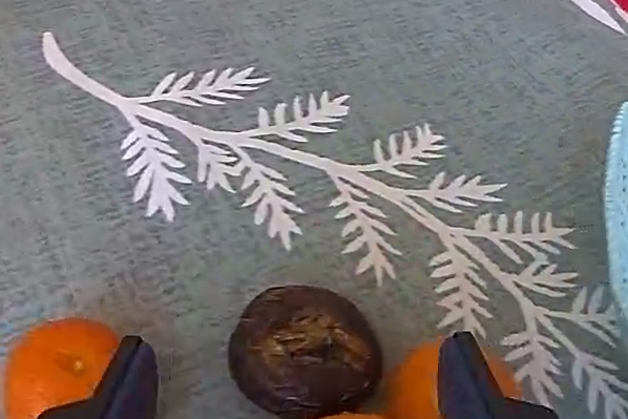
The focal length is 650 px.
Query: Turning the image 90 degrees clockwise, in which half would the smaller orange @ 61,359 land, bottom or top?
Result: top
Query: Is this statement false or true: the dark wrinkled fruit @ 300,350 is not to the left of the smaller orange @ 61,359?
Result: true
